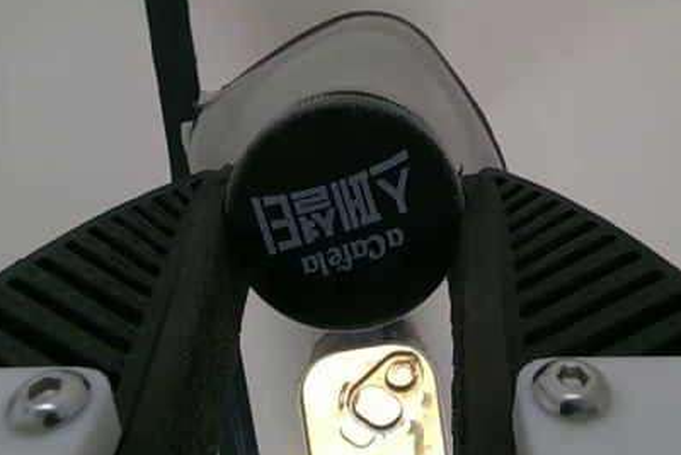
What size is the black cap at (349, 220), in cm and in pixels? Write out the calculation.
Physical span: about 3.9 cm
Edge pixels: (286, 112), (404, 312)
Span in the image = sqrt((404 - 286)^2 + (312 - 112)^2) = 232 px
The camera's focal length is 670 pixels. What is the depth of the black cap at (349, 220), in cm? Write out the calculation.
Depth = focal length * physical span / span in the image = 670 * 3.9 / 232 = 11.3 cm
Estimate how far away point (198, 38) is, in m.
0.302
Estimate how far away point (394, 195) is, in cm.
10.9
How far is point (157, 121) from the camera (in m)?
0.302
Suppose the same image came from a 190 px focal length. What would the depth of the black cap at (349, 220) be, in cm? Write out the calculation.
Depth = focal length * physical span / span in the image = 190 * 3.9 / 232 = 3.2 cm
